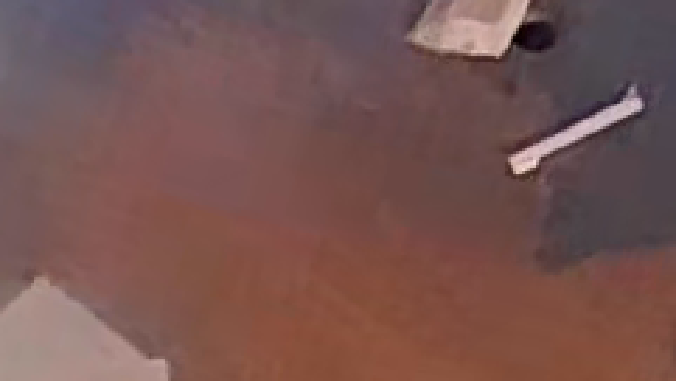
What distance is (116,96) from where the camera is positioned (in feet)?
2.03

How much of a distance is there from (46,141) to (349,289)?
5.01 inches

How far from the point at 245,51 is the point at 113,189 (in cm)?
7.4

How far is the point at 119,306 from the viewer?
1.829ft

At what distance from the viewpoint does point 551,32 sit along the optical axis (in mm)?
618

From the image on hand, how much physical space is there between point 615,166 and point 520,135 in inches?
1.39

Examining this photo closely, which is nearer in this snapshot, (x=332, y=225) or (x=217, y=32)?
(x=332, y=225)

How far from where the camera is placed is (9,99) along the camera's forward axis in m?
0.62

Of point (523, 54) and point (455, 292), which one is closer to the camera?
point (455, 292)

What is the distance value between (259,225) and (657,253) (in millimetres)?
131

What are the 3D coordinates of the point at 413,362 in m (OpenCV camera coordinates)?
(0.023, 0.053, 0.531)

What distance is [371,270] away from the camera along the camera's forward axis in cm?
55.7

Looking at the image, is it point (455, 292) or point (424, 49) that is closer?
point (455, 292)

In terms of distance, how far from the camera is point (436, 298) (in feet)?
1.79

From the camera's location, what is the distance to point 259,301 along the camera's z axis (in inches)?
21.83

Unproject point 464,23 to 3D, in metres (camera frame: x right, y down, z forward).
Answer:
(0.045, -0.059, 0.612)

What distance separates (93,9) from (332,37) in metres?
0.09

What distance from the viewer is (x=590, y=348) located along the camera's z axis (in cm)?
53.0

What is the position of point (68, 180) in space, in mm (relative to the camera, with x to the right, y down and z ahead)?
(-91, -3, 595)

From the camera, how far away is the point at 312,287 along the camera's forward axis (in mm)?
556
